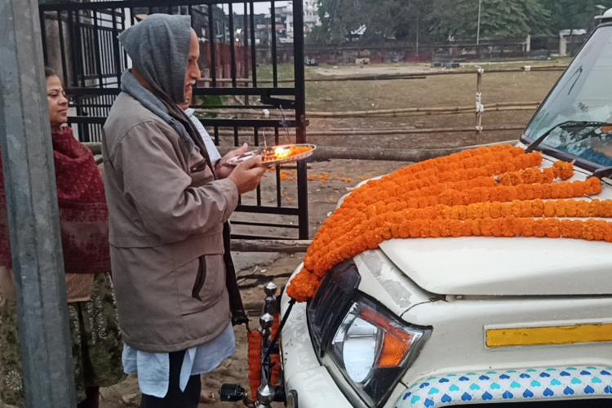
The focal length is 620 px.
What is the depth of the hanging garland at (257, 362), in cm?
236.1
